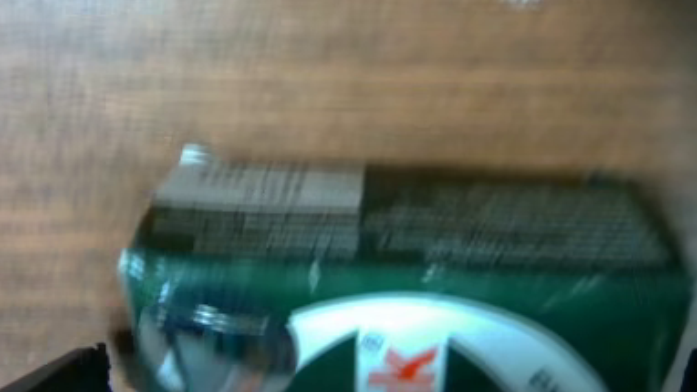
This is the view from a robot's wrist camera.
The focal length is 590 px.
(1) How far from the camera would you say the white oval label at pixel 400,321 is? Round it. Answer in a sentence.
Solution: In camera coordinates, the white oval label at pixel 400,321 has a depth of 0.06m.
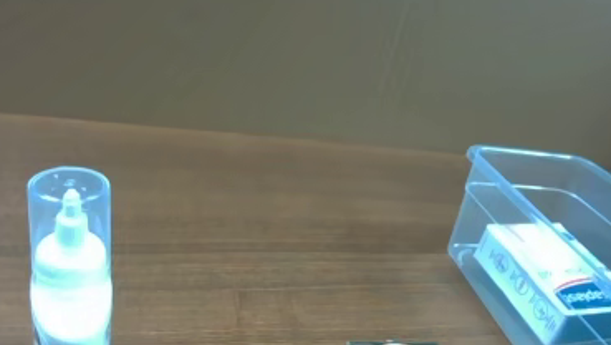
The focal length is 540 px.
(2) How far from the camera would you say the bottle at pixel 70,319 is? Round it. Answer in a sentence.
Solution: In camera coordinates, the bottle at pixel 70,319 has a depth of 0.20m.
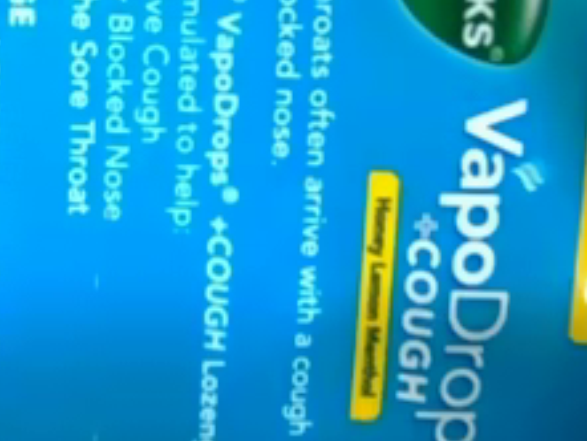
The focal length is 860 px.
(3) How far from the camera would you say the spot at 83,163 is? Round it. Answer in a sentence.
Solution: In camera coordinates, the spot at 83,163 has a depth of 0.06m.
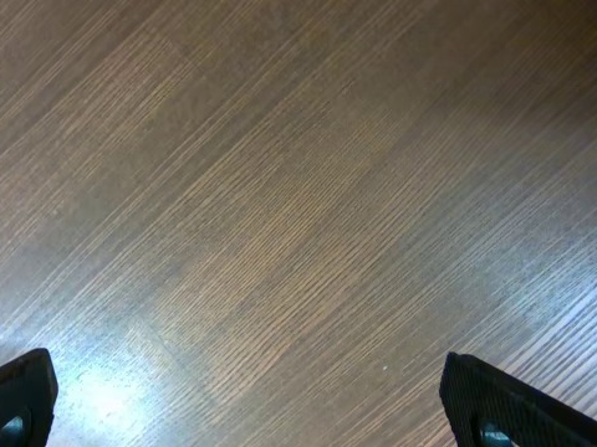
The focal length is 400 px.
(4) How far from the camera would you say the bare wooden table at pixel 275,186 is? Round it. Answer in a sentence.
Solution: In camera coordinates, the bare wooden table at pixel 275,186 has a depth of 0.30m.
